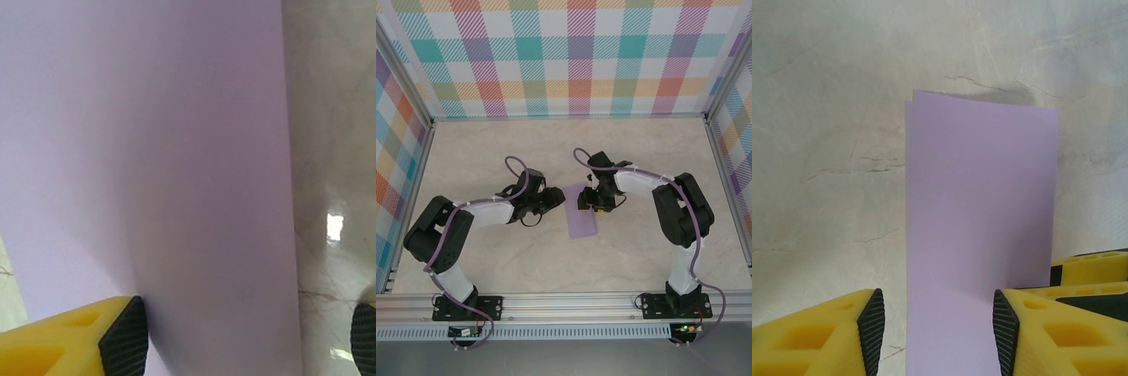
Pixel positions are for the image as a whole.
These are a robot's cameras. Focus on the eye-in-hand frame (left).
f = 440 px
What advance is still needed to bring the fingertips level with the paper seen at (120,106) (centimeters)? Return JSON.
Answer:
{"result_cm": 1.6}
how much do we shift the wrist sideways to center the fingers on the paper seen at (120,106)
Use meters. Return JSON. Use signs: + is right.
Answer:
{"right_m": -0.027}
